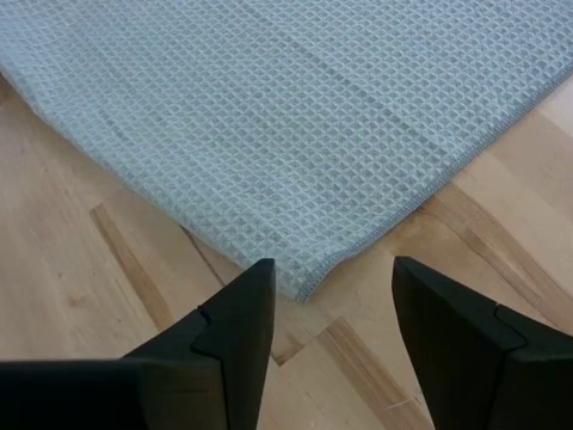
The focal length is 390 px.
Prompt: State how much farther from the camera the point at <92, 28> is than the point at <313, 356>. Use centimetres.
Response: 11.0 centimetres

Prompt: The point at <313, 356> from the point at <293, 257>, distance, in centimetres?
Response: 5.4 centimetres

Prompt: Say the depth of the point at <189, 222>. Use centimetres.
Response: 24.1 centimetres

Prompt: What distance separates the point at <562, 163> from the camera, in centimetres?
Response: 22.1 centimetres

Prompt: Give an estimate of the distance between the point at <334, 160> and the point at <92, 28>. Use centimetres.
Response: 23.3 centimetres

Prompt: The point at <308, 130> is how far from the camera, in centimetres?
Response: 25.5 centimetres

